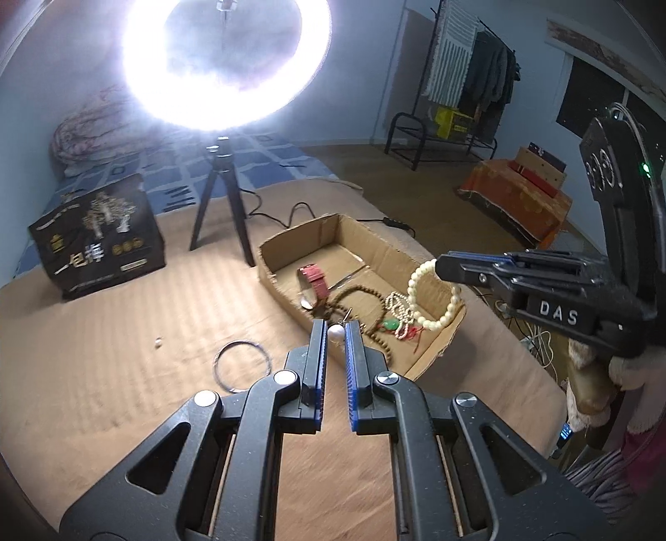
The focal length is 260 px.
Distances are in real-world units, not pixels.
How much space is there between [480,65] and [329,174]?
193.3 centimetres

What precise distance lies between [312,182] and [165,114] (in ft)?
1.42

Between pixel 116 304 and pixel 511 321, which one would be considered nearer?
pixel 116 304

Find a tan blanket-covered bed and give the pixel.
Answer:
[104,333]

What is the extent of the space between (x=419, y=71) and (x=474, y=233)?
63.60 inches

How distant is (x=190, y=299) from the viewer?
328mm

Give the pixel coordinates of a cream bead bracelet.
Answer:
(433, 291)

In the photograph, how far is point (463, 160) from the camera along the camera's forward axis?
235.0 cm

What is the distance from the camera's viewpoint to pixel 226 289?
0.35m

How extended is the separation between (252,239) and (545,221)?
151.1cm

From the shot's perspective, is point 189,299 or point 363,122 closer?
point 189,299

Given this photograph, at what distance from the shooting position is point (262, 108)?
28.5cm

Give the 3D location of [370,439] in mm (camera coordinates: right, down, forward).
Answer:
(41, 194, 231)

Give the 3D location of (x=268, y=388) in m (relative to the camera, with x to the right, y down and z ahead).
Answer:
(-0.020, 0.040, 0.072)

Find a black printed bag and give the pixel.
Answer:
(97,241)

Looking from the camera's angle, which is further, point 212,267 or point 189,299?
point 212,267

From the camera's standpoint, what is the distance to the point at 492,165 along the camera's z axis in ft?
4.48

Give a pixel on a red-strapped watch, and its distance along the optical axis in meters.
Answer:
(314, 281), 0.307 meters

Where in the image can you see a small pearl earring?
[335,332]

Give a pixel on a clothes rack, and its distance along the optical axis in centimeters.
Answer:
(470, 83), 153.1 centimeters

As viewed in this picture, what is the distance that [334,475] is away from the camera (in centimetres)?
19.6

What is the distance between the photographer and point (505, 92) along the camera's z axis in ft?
5.00

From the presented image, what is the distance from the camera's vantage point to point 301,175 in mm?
674
